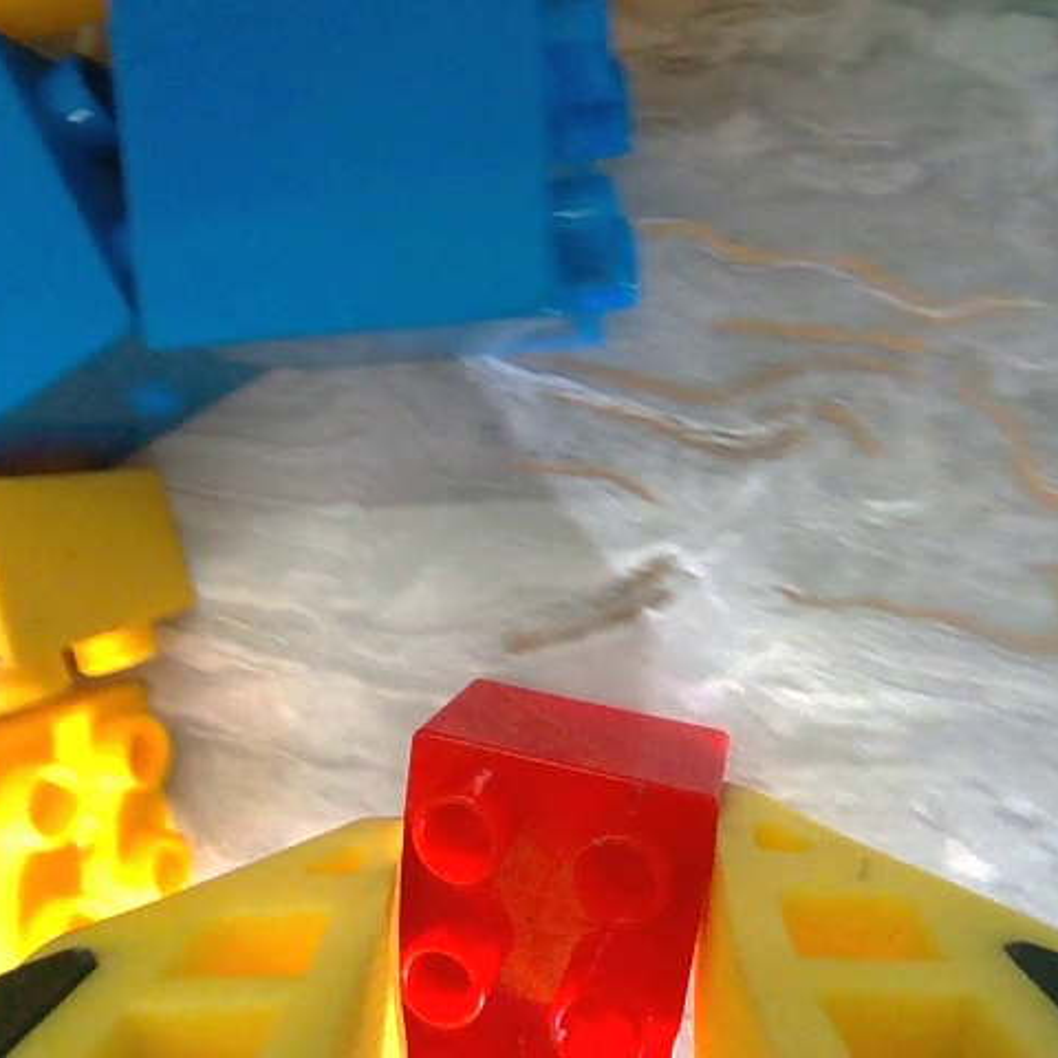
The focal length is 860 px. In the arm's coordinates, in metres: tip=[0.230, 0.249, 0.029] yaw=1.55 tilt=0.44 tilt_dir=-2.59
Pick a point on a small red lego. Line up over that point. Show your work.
Small red lego: at (558, 849)
Going straight down, the gripper lands at: (548, 855)
Error right in the picture: about 0.004 m
Error up in the picture: about 0.006 m
Picture right, in the arm's axes = (cos(yaw), sin(yaw)) = (cos(1.55), sin(1.55)) = (0.021, 1.000)
Picture up, in the arm's axes = (-sin(yaw), cos(yaw)) = (-1.000, 0.021)
Move = error right * picture right + error up * picture up = 0.004 * (0.021, 1.000) + 0.006 * (-1.000, 0.021) = (-0.006, 0.004) m
New position = tip + move = (0.230, 0.249) + (-0.006, 0.004) = (0.224, 0.253) m
Distance to move = sqrt((-0.006)^2 + 0.004^2) = 0.007 m
Lined up before moving (within 0.02 m)? 0.007 < 0.02, so yes
